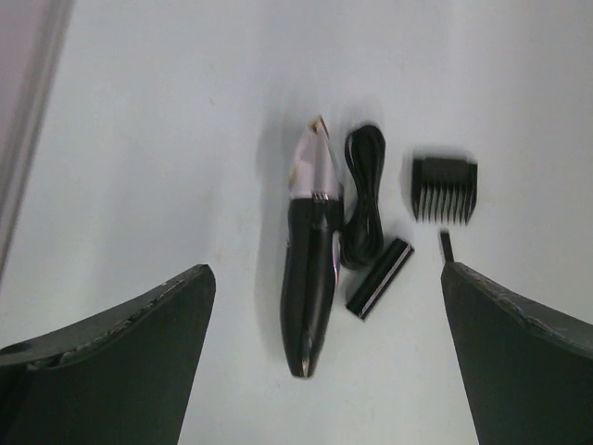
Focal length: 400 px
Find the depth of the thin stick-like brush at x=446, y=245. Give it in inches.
11.6 in
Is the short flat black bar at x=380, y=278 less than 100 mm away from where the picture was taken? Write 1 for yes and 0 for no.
0
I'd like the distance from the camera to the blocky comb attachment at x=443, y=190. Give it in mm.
293 mm
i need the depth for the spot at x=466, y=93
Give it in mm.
314 mm
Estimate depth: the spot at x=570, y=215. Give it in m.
0.288 m
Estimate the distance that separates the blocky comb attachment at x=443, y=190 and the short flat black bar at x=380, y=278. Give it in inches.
3.2 in
